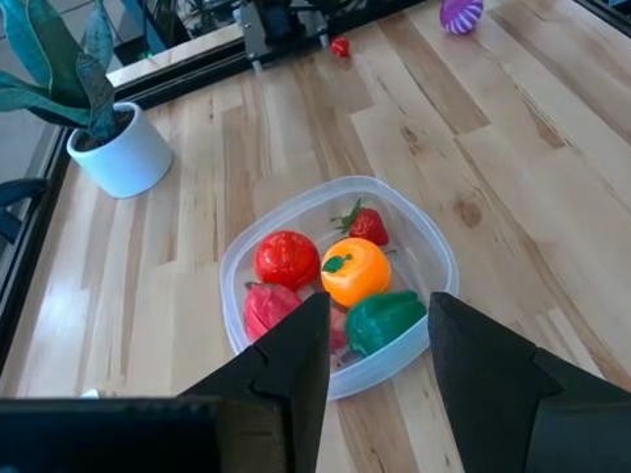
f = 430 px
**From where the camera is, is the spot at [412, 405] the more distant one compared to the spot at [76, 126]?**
no

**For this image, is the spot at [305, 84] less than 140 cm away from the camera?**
yes

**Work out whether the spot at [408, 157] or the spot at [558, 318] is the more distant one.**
the spot at [408, 157]

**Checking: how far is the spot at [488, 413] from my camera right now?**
about 7.0 cm

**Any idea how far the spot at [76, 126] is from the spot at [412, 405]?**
about 46.4 cm

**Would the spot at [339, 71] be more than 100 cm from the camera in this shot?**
no

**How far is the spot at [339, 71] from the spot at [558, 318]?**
about 43.0 cm

